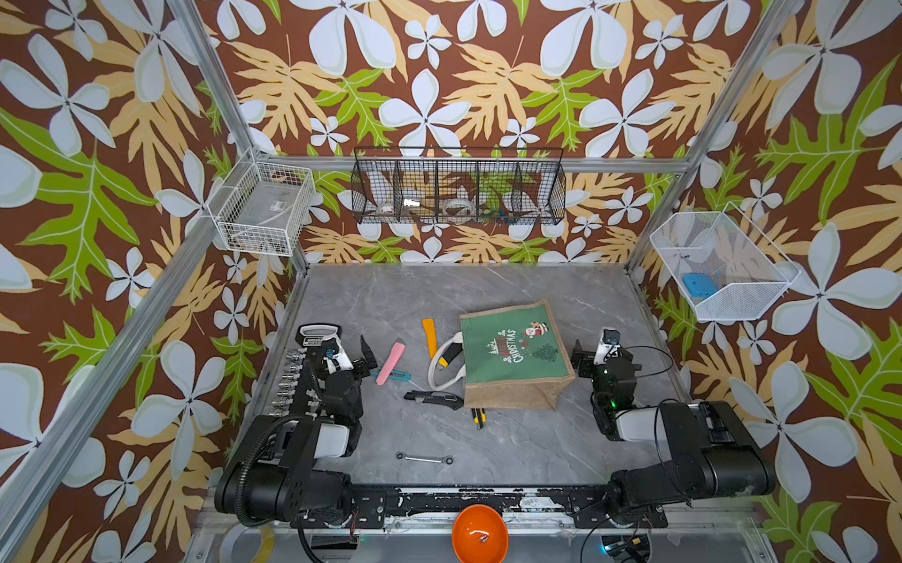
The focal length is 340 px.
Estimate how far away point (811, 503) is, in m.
0.630
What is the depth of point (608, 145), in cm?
91.6
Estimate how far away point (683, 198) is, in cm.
100.0
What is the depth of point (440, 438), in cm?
85.5
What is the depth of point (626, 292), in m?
1.161
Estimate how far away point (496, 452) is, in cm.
83.7
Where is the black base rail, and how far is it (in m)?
(578, 507), 0.753 m
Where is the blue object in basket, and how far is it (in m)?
(699, 285), 0.815 m
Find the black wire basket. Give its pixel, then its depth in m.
(415, 186), 1.012 m
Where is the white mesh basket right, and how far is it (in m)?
(727, 268), 0.828 m
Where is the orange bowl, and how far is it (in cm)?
(479, 535), 71.6 cm
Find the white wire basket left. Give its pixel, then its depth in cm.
(260, 208), 86.5 cm
